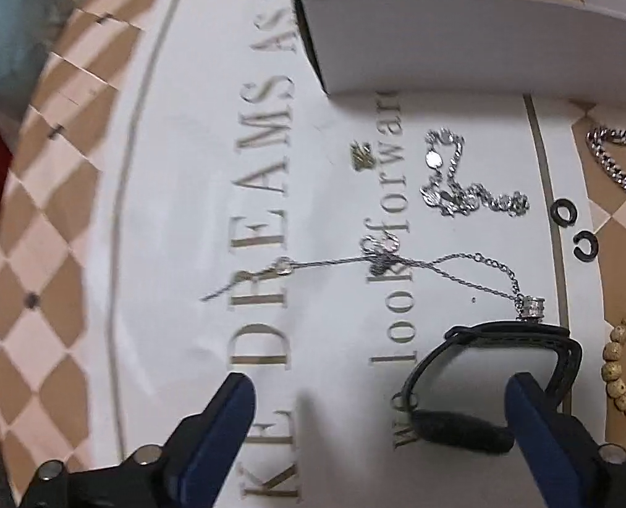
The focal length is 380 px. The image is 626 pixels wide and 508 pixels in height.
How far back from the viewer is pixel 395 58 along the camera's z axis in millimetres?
154

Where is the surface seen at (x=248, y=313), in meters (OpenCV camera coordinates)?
(-0.029, 0.026, 0.168)

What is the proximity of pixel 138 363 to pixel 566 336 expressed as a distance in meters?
0.204

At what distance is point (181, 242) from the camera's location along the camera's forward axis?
0.183 meters

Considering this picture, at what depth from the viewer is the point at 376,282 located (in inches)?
6.30

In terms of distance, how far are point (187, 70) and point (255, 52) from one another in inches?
1.78

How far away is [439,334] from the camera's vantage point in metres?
0.150

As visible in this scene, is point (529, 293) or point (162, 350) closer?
point (529, 293)

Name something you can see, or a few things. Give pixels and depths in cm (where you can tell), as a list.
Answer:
- open white cardboard box (474, 28): 12.5 cm
- pendant (437, 268): 15.6 cm
- small silver bracelet (461, 199)
- black watch band (493, 379)

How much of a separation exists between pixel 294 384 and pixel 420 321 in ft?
0.199

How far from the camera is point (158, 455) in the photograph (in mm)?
74

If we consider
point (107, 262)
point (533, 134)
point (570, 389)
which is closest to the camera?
point (570, 389)

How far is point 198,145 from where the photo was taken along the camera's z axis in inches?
7.61

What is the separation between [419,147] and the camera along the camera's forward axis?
0.169 metres

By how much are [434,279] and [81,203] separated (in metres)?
0.209

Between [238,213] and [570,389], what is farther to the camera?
[238,213]

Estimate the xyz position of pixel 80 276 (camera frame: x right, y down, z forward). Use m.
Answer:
(-0.139, 0.011, 0.194)

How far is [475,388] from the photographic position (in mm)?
142
